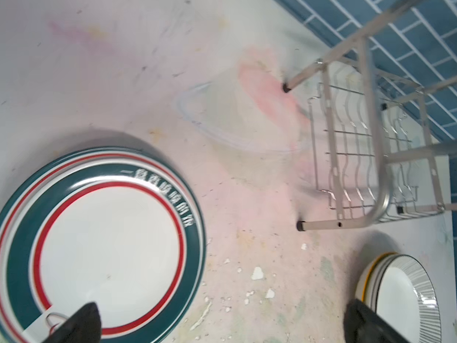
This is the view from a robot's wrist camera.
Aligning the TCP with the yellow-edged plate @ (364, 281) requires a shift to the right.
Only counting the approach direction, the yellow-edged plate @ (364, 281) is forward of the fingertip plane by 223 millimeters.
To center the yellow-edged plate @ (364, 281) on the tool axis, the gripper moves 236 millimeters right and 262 millimeters down.
